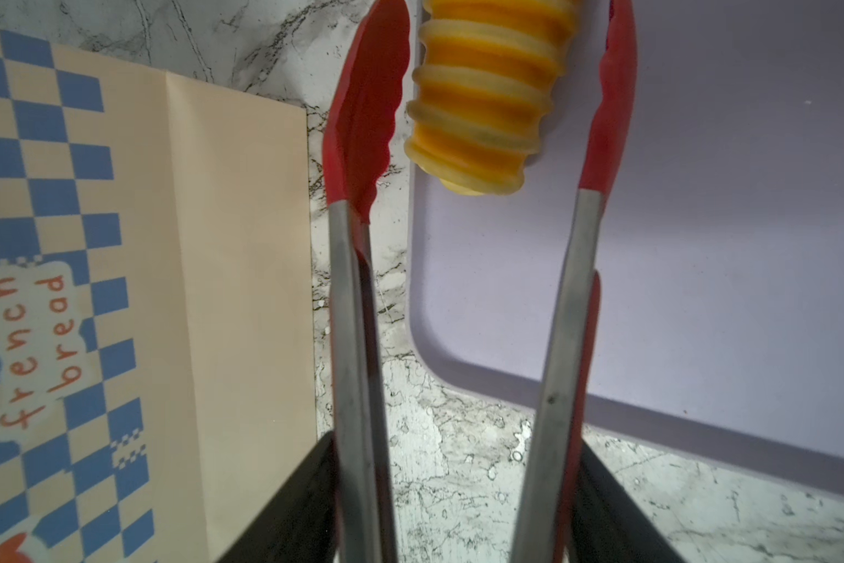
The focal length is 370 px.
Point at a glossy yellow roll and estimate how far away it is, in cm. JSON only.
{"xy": [499, 2], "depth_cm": 13.9}
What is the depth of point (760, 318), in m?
0.151
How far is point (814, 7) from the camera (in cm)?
13.5
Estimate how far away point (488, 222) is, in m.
0.189
